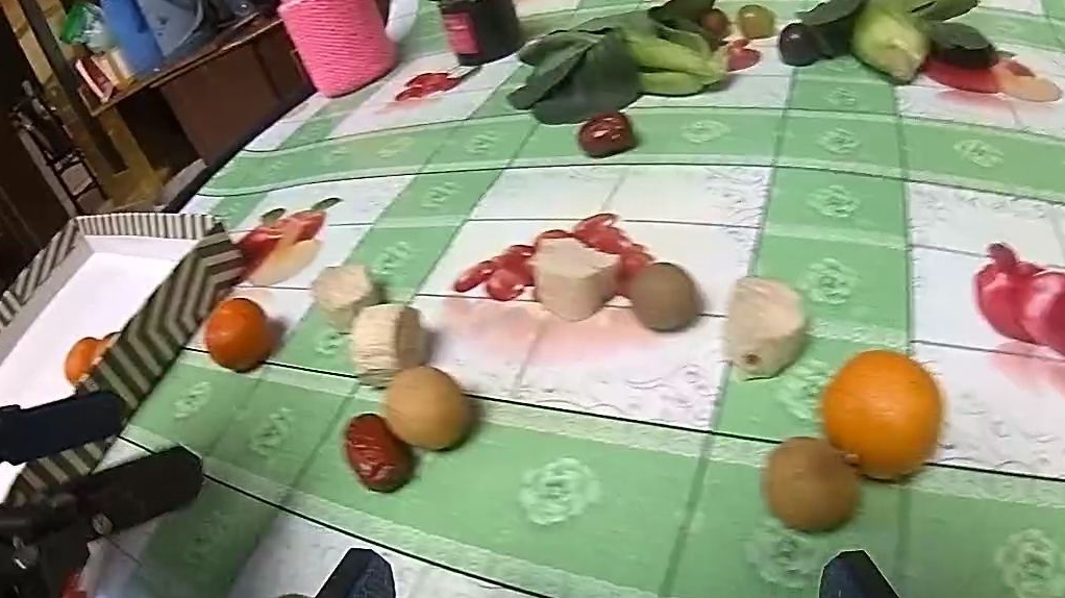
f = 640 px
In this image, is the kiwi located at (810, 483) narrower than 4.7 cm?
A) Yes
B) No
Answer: A) Yes
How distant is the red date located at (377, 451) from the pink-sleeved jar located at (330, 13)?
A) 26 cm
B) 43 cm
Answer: B) 43 cm
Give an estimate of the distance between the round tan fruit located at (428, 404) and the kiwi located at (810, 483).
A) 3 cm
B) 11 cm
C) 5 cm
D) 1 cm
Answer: B) 11 cm
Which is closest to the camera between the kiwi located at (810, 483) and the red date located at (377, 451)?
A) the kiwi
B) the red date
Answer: A) the kiwi
